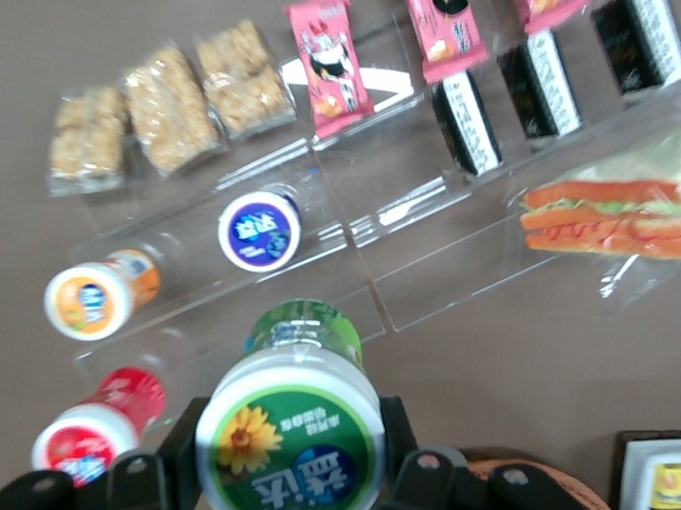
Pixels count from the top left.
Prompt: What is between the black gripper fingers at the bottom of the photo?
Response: A white bottle with a green label

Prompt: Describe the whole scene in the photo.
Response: Snacks and small bottles are arranged on and around clear plastic trays on a grayish-brown surface. There are bottles with orange, blue, red and green labels, along with pink packets, black packs, clear-wrapped tan snacks and a wrapped sandwich. Black gripper parts are visible at the bottom edge.

Prompt: Looking at this photo, what's the depth of the spot at (150, 195)? Round it.
Response: ~48 cm.

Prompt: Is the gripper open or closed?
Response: Closed around a bottle

